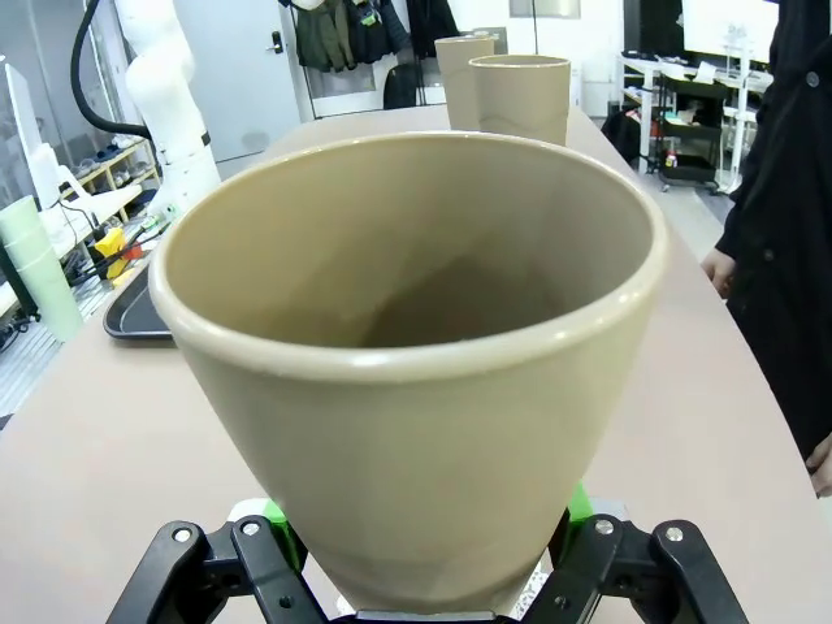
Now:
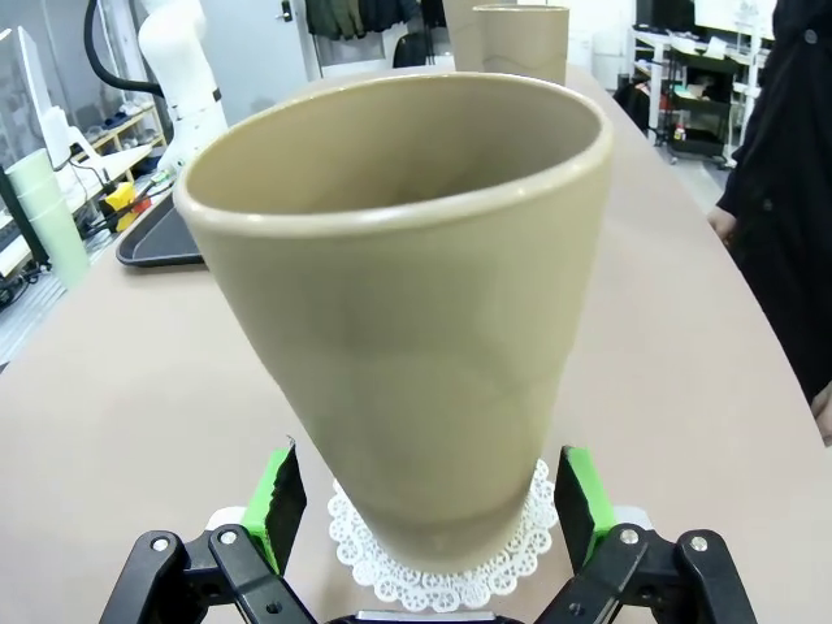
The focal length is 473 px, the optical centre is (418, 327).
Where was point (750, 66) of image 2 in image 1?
[740, 89]
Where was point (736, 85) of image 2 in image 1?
[726, 109]
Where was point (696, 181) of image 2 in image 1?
[688, 207]
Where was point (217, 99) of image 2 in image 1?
[206, 143]
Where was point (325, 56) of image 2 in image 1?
[316, 88]
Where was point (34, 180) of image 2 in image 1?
[22, 228]
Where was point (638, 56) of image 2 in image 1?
[628, 83]
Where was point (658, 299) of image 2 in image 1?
[664, 384]
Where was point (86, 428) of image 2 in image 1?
[82, 519]
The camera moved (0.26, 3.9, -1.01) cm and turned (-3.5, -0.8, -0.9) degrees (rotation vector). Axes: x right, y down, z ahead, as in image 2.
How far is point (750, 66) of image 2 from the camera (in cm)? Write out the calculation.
In image 1: (740, 89)
Lens distortion: too large to triangulate
Estimated depth ≈ 197.8 cm
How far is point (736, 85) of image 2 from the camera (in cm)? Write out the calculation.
In image 1: (726, 109)
Lens distortion: too large to triangulate
Estimated depth ≈ 207.1 cm
